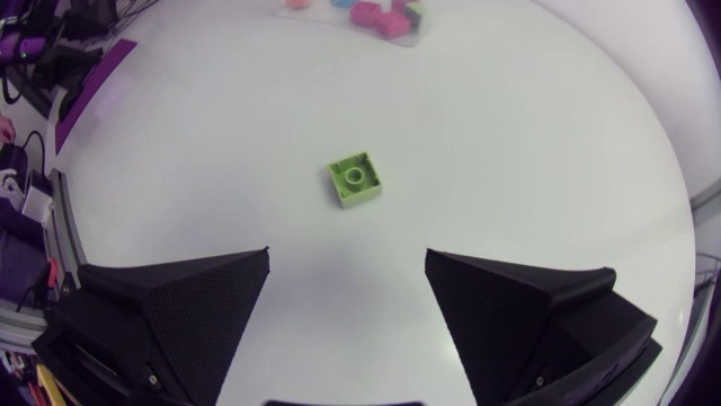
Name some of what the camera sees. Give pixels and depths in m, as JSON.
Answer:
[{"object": "green brick", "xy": [357, 182], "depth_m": 0.208}]

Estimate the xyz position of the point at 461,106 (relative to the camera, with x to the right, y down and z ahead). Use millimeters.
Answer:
(112, -84, 232)

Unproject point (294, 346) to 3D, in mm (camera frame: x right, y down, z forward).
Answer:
(-42, 118, 164)

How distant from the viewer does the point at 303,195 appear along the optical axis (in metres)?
0.208

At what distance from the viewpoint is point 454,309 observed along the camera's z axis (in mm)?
78

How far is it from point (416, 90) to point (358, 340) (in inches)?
9.13

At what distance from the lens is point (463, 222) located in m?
0.190

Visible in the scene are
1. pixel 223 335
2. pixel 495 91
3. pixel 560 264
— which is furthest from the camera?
pixel 495 91

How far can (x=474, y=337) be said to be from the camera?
0.064 meters

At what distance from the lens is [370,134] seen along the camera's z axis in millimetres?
225

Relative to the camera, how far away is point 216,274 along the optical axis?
64mm

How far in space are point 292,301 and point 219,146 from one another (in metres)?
0.166

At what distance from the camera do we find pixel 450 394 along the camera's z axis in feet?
0.459

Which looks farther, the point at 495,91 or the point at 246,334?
the point at 495,91

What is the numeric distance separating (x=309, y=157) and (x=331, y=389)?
0.193 metres

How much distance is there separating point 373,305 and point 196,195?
187 mm

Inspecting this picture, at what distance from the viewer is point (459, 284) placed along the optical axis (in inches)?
3.02

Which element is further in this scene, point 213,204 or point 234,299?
point 213,204
